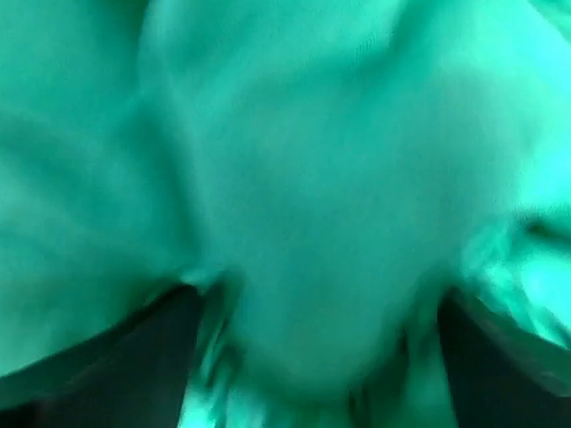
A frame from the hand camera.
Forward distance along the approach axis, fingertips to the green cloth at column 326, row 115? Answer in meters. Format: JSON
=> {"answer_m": 0.009}
